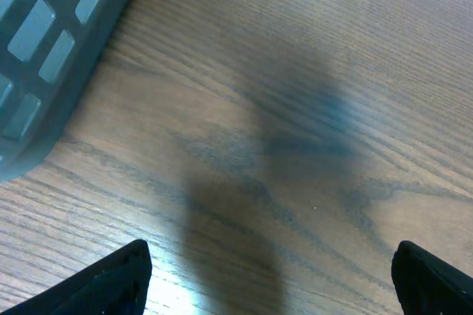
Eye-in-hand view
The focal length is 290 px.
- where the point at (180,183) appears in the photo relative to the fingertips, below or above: above
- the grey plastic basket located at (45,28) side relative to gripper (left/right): left
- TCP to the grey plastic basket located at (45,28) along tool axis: 7 centimeters
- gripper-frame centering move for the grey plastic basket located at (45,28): left by 10 centimeters; up by 7 centimeters
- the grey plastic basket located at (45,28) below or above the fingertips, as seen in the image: above
